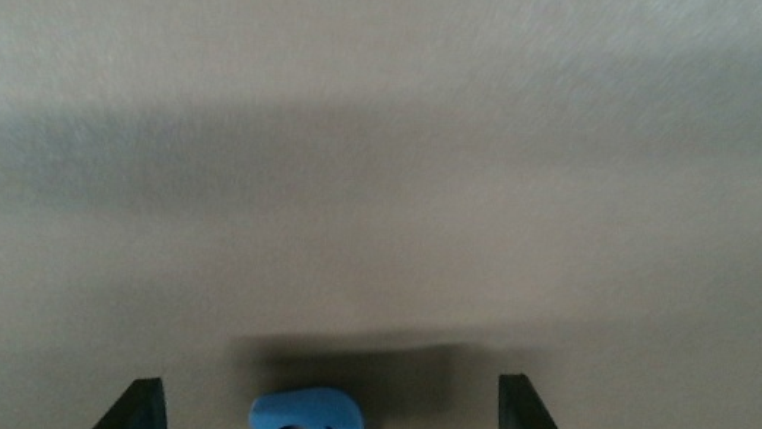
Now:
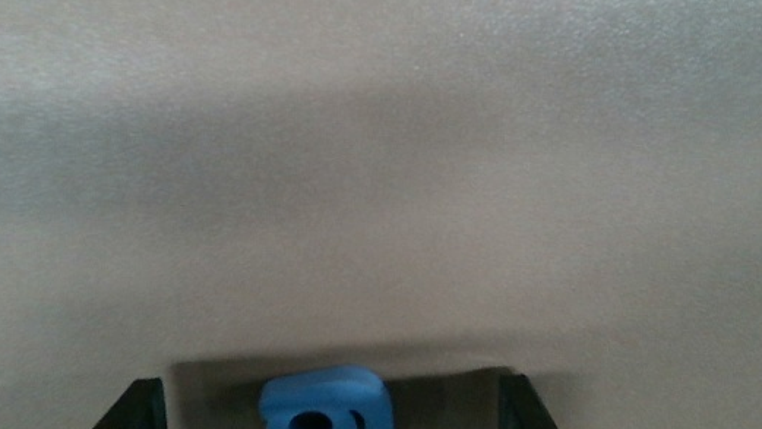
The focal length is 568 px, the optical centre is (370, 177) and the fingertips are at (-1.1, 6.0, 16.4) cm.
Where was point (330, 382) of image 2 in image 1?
[310, 400]
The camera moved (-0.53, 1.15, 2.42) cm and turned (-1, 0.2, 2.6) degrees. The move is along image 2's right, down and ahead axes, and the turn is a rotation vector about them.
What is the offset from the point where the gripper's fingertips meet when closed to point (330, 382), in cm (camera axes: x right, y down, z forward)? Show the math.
In image 1: (310, 400)
Lens distortion: small
With the camera's turn undone = (310, 400) rotated by (1, -0.2, -2.6) degrees = (318, 391)
Shift in x = 318 - 330 = -12 px
Pixels from centre = 318 - 370 = -52 px
Depth = (focal length · move right - pixels from centre · move ahead) / shift = (568 · (-0.53) - (-52) · 2.42) / (-12) = (-301.04 - (-125.84)) / (-12) = -175.2 / (-12) = 14.6 cm
Right of the camera = (x - centre x) · depth / focal length = (330 - 370) · 14.6 / 568 = -1.0 cm
Down from the camera = (y - centre y) · depth / focal length = (382 - 177) · 14.6 / 568 = 5.3 cm
Offset = (right, down, depth) - fingertips = (-1.0, 5.3, 14.6) - (-1.1, 6.0, 16.4) = (0.1, -0.7, -1.8) cm
Would the fingertips close on that exact spot? yes
